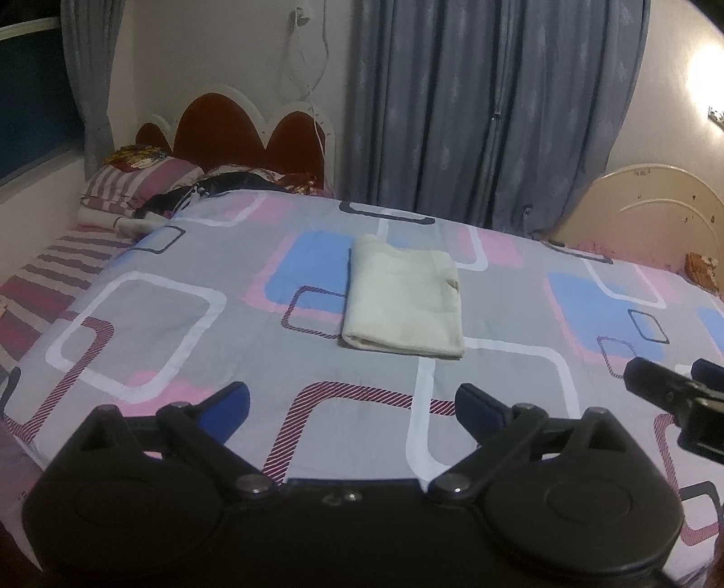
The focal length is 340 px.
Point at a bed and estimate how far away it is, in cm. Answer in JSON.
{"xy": [181, 326], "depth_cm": 44.0}
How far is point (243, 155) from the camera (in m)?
1.585
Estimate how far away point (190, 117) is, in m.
1.486
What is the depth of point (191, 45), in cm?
126.8
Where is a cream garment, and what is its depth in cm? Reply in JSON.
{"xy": [404, 302], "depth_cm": 50.0}
